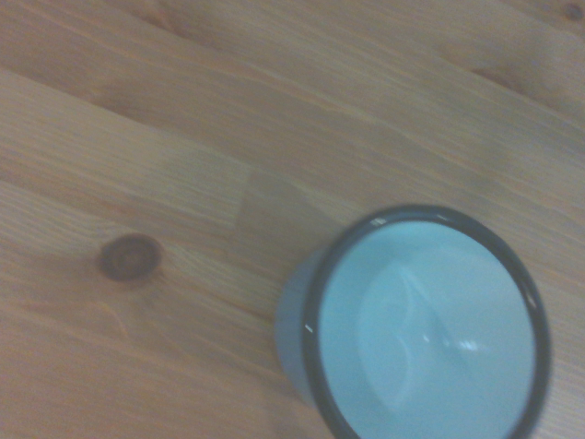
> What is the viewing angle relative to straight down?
15°
